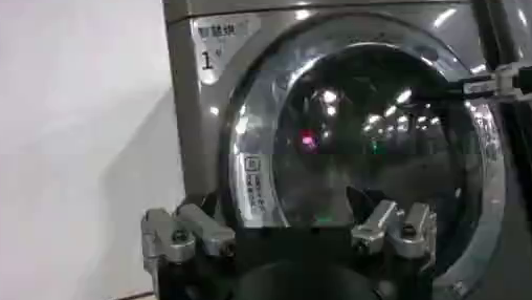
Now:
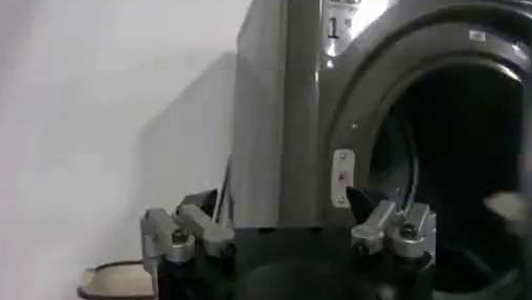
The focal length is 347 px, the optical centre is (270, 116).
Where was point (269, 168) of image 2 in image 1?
[184, 187]
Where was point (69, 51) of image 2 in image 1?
[26, 119]
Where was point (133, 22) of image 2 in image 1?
[78, 80]
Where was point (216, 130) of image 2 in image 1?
[172, 159]
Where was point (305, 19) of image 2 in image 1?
[183, 58]
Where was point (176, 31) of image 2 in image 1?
[119, 79]
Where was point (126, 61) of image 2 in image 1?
[78, 116]
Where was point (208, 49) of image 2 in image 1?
[151, 88]
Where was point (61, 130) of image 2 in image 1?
[31, 190]
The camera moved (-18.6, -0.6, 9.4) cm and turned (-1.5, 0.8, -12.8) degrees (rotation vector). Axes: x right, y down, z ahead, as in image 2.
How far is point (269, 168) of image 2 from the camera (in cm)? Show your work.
In image 1: (184, 187)
Lens distortion: small
With the camera's turn undone = (184, 187) rotated by (1.5, -0.8, 12.8) degrees = (167, 157)
Parallax in x = 167 - 269 = -102 px
Pixels from centre = 167 - 270 = -103 px
Depth = (focal length * move right - pixels from centre * move ahead) / parallax = (347 * (-18.6) - (-103) * 9.4) / (-102) = (-6454.2 - (-968.2)) / (-102) = -5486 / (-102) = 53.8 cm
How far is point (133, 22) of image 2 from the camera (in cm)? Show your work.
In image 1: (78, 80)
Lens distortion: small
With the camera's turn undone = (78, 80) rotated by (1.5, -0.8, 12.8) degrees = (85, 28)
Parallax in x = 85 - 133 = -48 px
Pixels from centre = 85 - 270 = -185 px
Depth = (focal length * move right - pixels from centre * move ahead) / parallax = (347 * (-18.6) - (-185) * 9.4) / (-48) = (-6454.2 - (-1739)) / (-48) = -4715.2 / (-48) = 98.2 cm
